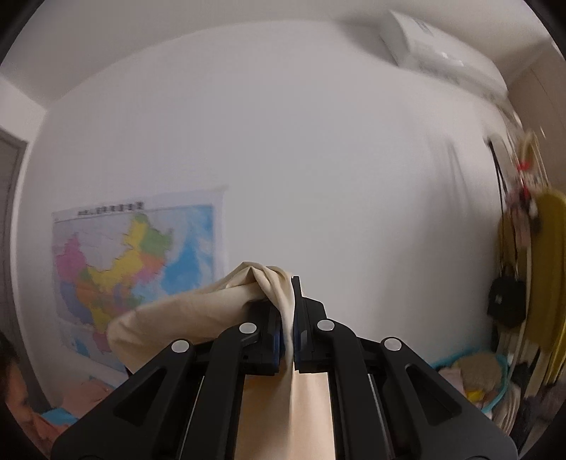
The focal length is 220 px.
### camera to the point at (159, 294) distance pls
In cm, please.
56.2cm.

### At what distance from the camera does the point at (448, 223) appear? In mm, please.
605mm.

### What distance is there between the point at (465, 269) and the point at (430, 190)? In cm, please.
32.0cm.

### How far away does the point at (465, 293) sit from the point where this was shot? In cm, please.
55.7cm.

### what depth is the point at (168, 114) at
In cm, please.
65.0cm.

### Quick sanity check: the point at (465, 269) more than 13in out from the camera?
Yes.

